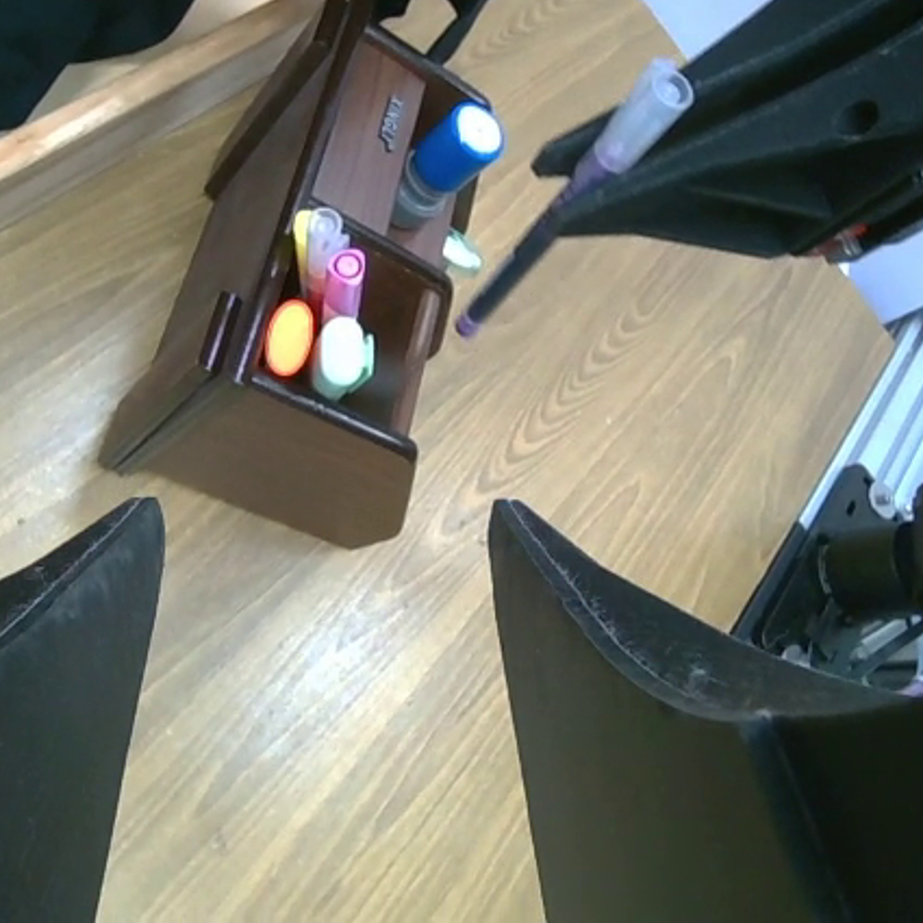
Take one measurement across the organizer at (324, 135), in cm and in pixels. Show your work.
Actual span ~ 22.0 cm
Edge pixels: (245, 506), (401, 43)
Apparent span = sqrt((401 - 245)**2 + (506 - 43)**2) = 489 px
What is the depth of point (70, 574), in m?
0.107
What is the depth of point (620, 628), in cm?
8.9
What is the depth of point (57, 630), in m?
0.098
